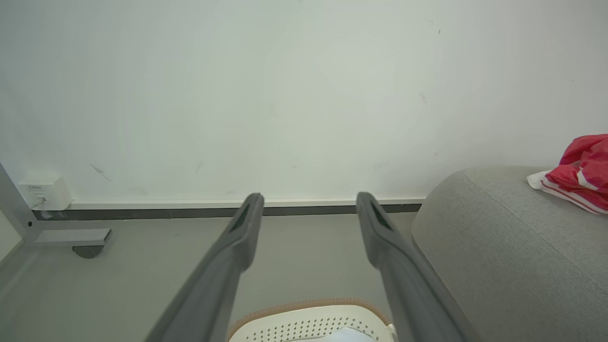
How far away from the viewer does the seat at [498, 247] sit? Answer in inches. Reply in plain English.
The distance from the camera to the seat at [498, 247] is 16.5 in.
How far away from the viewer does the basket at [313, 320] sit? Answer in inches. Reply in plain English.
The distance from the camera to the basket at [313, 320] is 17.3 in.
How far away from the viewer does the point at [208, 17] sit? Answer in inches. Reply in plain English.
The distance from the camera to the point at [208, 17] is 19.2 in.
